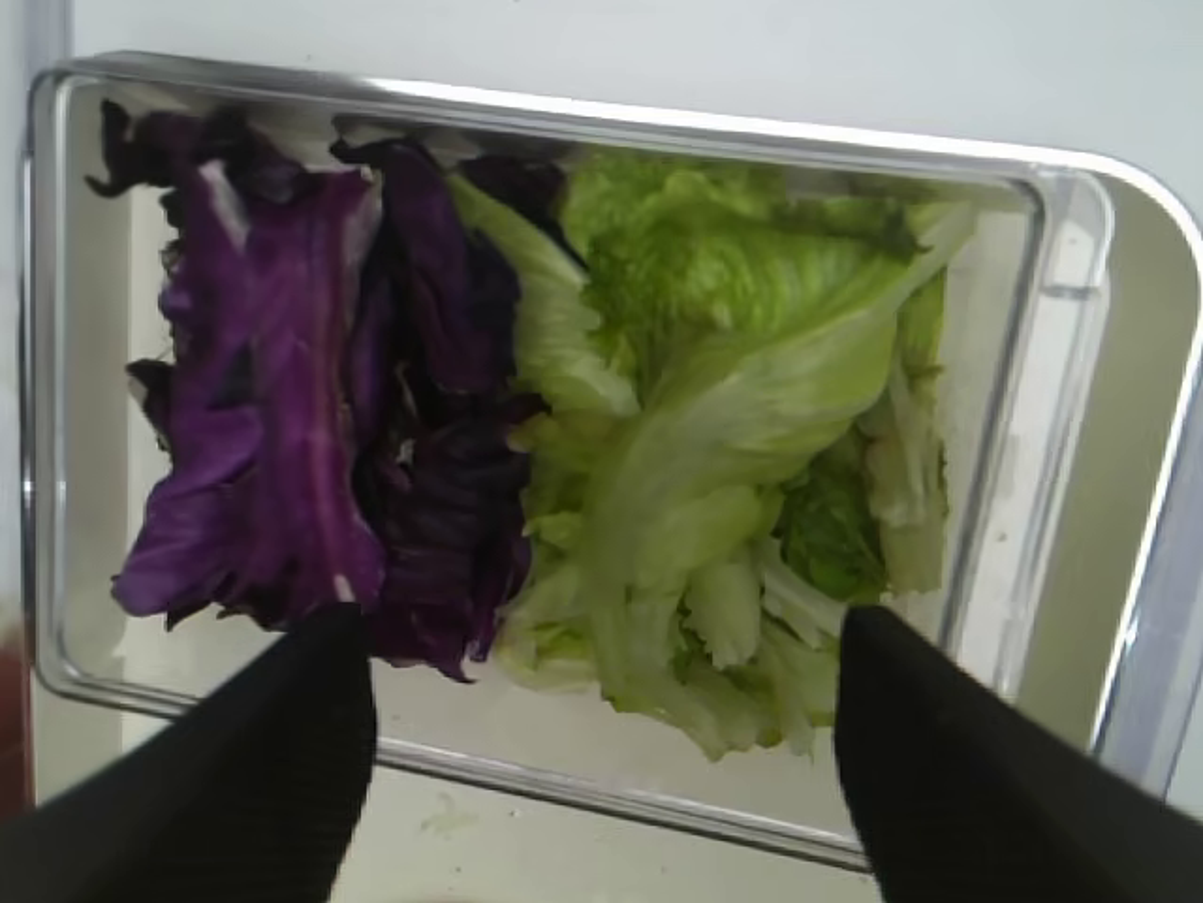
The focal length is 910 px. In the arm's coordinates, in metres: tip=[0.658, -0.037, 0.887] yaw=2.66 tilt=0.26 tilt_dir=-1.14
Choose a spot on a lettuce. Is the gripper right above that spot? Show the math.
Lettuce: pixel (724, 443)
Spot straight below the gripper: (669, 524)
Offset right in the image ≈ 0.010 m
Offset up in the image ≈ 0.017 m
Image right, in the arm's axes = (cos(yaw), sin(yaw)) = (cos(2.66), sin(2.66)) = (-0.886, 0.463)
Image up, in the arm's axes = (-sin(yaw), cos(yaw)) = (-0.463, -0.886)
Move = offset right × image right + offset up × image up = 0.010 × (-0.886, 0.463) + 0.017 × (-0.463, -0.886) = (-0.017, -0.010) m
Target = tip + move = (0.658, -0.037) + (-0.017, -0.010) = (0.641, -0.047) m
Distance to move = √((-0.017)² + (-0.010)²) = 0.01972 m
Lined up (within 0.02 m)? 0.01972 < 0.02, so yes
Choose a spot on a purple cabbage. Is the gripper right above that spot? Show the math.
Purple cabbage: pixel (303, 403)
Spot straight below the gripper: (669, 524)
Offset right in the image ≈ -0.079 m
Offset up in the image ≈ 0.018 m
Image right, in the arm's axes = (cos(yaw), sin(yaw)) = (cos(2.66), sin(2.66)) = (-0.886, 0.463)
Image up, in the arm's axes = (-sin(yaw), cos(yaw)) = (-0.463, -0.886)
Move = offset right × image right + offset up × image up = -0.079 × (-0.886, 0.463) + 0.018 × (-0.463, -0.886) = (0.062, -0.053) m
Target = tip + move = (0.658, -0.037) + (0.062, -0.053) = (0.720, -0.090) m
Distance to move = √(0.062² + (-0.053)²) = 0.082 m
Lined up (within 0.02 m)? 0.082 ≥ 0.02, so no
